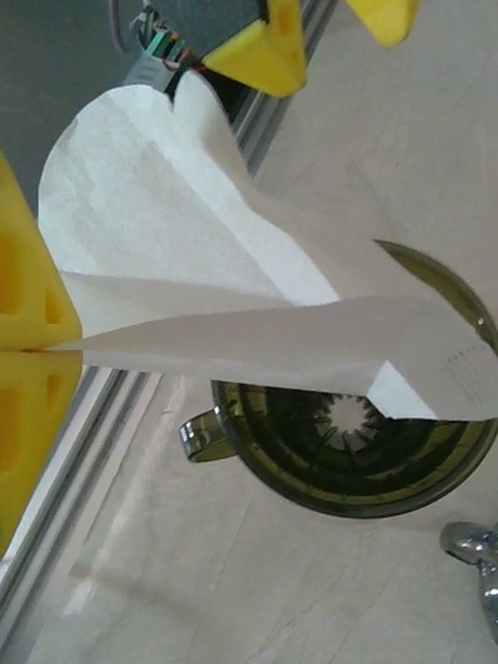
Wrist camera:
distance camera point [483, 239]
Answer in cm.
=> roughly 39.6 cm
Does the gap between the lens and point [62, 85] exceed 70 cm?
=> no
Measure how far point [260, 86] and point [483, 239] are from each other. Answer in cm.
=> roughly 24.4 cm
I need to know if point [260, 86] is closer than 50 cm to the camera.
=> yes
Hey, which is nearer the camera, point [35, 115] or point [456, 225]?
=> point [456, 225]
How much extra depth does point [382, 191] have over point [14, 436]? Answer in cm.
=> roughly 35.1 cm
